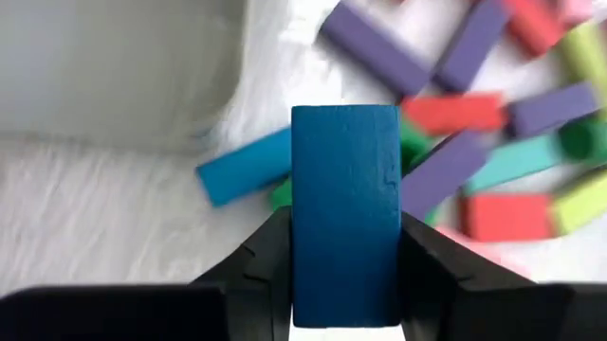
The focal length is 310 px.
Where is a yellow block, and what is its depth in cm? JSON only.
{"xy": [580, 204], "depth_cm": 21.3}
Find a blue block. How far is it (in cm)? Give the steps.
Location: (346, 146)
Edges: (293, 216), (399, 216)
Span in the image = 399 − 293 = 106 px
Real span ≈ 2.8 cm
Distance = focal length × real span / span in the image = 310 × 2.8 / 106 = 8.2 cm
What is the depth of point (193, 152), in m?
0.18
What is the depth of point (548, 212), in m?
0.21
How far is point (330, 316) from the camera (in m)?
0.08
